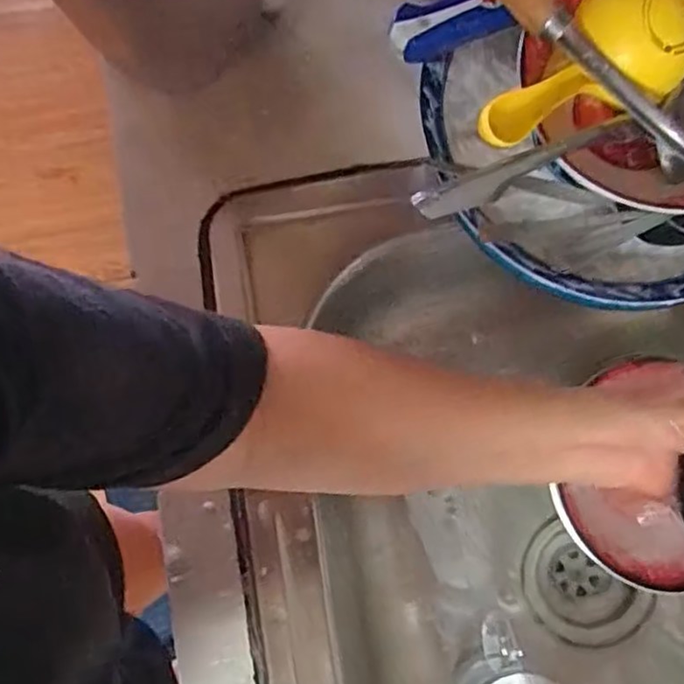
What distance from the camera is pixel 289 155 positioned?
46.8 centimetres

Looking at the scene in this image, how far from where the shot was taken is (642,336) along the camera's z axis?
0.543 metres

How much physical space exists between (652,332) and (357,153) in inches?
11.37

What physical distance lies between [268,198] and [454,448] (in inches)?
9.11

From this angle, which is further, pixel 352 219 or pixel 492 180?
pixel 352 219

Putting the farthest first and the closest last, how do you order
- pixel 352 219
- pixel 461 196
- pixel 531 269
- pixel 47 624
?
pixel 352 219 > pixel 531 269 > pixel 461 196 > pixel 47 624

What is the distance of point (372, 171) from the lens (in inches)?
18.30

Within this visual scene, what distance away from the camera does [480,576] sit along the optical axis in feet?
1.723

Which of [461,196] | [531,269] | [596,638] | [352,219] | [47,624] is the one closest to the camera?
[47,624]

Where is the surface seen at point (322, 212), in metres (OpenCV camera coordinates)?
(-0.013, -0.089, 0.463)

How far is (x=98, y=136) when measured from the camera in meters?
1.411

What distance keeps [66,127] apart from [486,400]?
1.346m

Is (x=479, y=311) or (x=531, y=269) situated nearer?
(x=531, y=269)

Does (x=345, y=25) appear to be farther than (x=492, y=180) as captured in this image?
Yes

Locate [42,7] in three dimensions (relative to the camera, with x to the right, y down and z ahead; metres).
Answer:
(-0.695, -0.777, 1.640)

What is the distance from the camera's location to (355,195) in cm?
46.3

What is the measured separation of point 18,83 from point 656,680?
1.557 meters

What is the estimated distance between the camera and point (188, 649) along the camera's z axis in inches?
15.60

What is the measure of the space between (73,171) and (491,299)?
1146mm

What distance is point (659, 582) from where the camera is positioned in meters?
0.454

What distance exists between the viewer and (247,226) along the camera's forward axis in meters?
0.462

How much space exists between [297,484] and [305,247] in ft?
0.635

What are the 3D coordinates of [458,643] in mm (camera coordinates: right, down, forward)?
(97, 250, 523)
